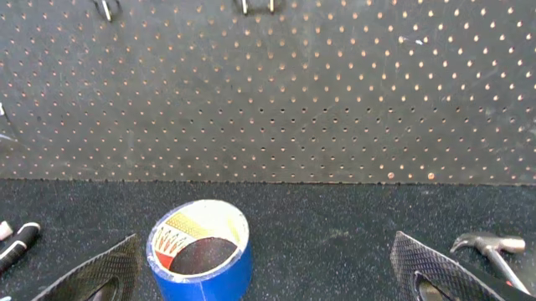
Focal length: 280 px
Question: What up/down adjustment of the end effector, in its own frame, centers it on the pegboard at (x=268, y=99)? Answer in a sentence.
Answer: The up/down offset of the pegboard at (x=268, y=99) from the tool axis, in the end effector's frame, is 26 mm down.

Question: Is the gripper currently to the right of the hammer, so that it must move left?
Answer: no

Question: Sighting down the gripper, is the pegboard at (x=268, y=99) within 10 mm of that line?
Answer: no

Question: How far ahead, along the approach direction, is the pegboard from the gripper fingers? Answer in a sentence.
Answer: The forward offset of the pegboard from the gripper's fingertips along the tool axis is 248 mm.

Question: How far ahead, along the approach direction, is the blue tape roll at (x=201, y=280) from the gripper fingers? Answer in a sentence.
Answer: Depth-wise, along the approach, the blue tape roll lies in front of the fingers by 58 mm.

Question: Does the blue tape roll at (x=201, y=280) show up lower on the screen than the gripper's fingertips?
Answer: Yes.

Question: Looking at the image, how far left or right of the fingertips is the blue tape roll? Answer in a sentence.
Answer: The left/right displacement of the blue tape roll relative to the tool tip is 49 mm left.

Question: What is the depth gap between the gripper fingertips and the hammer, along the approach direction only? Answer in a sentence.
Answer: Along where the gripper points, the separation between its tips and the hammer is 121 mm.

